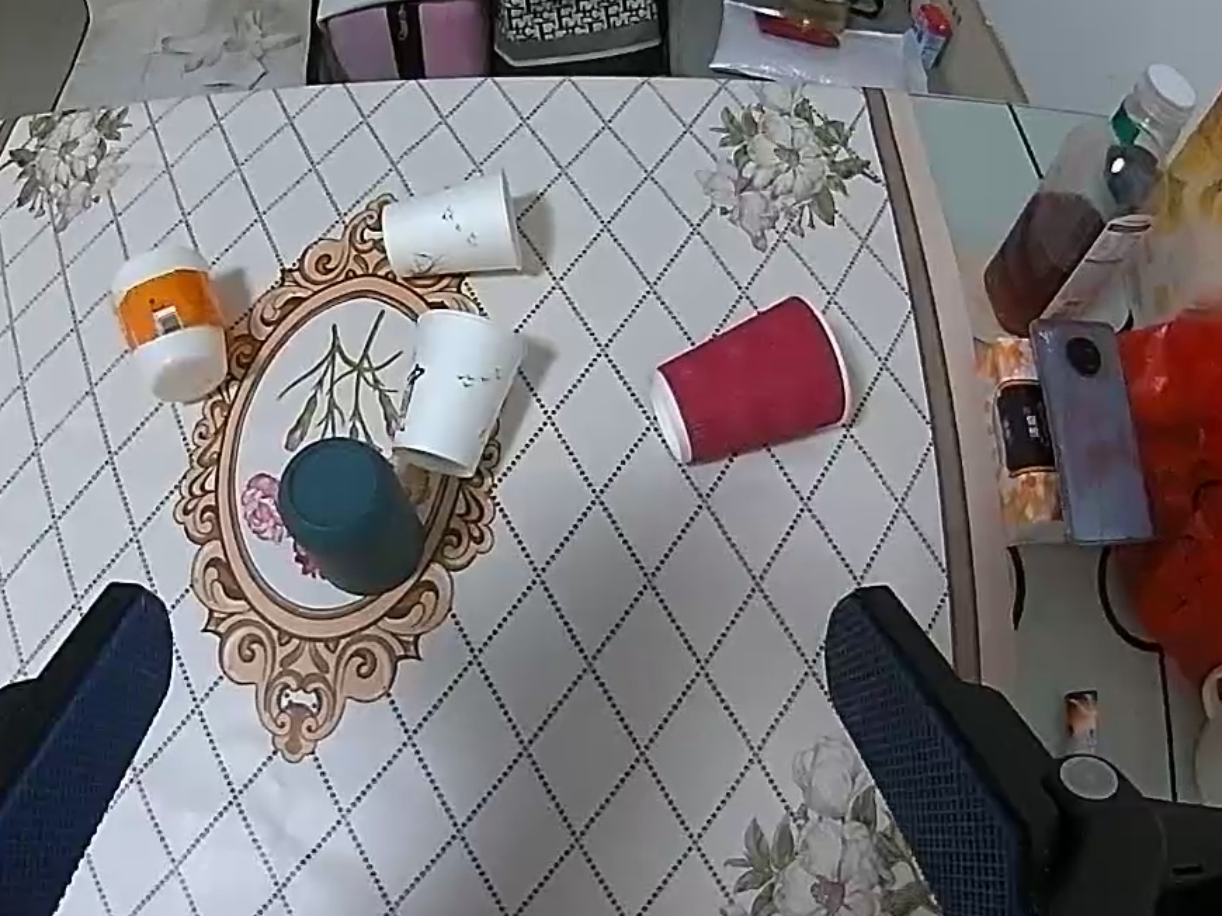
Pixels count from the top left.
the red cup at (x=770, y=378) tip-to-tip length:
13.3 centimetres
width of the red cup at (x=770, y=378) in scene:
8.3 centimetres
lens-to-bottle at (x=1099, y=187) distance:
46.4 centimetres
sensor-to-red cup at (x=770, y=378) distance:
54.8 centimetres
the bottle at (x=1099, y=187) to the red cup at (x=770, y=378) straight line:
26.3 centimetres
